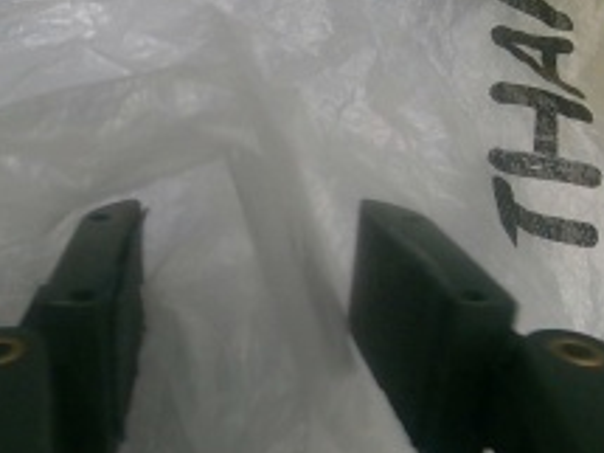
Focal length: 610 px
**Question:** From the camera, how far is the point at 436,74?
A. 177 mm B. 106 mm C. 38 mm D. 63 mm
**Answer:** A

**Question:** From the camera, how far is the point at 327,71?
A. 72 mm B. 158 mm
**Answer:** B

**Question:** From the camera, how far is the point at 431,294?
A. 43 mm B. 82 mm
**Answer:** B

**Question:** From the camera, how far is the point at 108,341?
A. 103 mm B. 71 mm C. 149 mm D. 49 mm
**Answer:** B

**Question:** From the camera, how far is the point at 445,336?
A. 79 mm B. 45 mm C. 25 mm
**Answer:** A

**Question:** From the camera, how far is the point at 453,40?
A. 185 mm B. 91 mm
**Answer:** A

